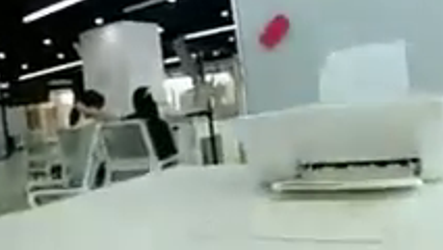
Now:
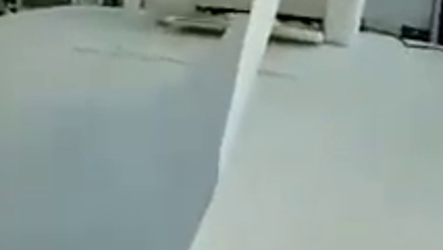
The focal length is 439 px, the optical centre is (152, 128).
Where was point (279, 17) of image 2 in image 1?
[378, 165]
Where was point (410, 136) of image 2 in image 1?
out of view
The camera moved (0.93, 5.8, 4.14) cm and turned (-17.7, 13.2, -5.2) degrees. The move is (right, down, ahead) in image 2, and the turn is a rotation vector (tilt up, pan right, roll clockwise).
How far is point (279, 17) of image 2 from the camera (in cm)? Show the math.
In image 1: (378, 165)
Lens distortion: too large to triangulate
Depth ≈ 76.8 cm
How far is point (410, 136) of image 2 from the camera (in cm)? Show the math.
In image 1: out of view, so can't triangulate
Depth ≈ 28.6 cm
